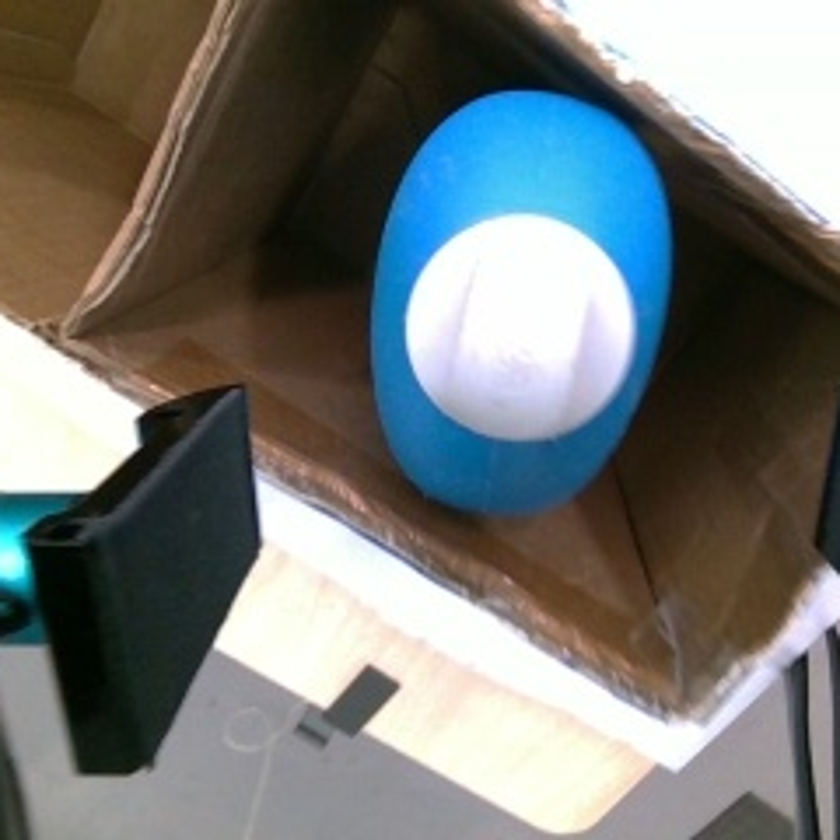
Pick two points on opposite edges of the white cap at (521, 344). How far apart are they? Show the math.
True span ≈ 3.6 cm
Opposite edges: (521, 215), (521, 439)
Apparent span = 439 − 215 = 224 px
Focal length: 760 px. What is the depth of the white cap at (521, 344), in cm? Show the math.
Depth = focal length × true span / apparent span = 760 × 3.6 / 224 = 12.2 cm
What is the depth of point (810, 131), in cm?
27.4
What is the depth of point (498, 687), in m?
0.38
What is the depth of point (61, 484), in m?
0.35
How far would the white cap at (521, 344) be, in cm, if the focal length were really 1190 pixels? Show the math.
Depth = focal length × true span / apparent span = 1190 × 3.6 / 224 = 19.1 cm
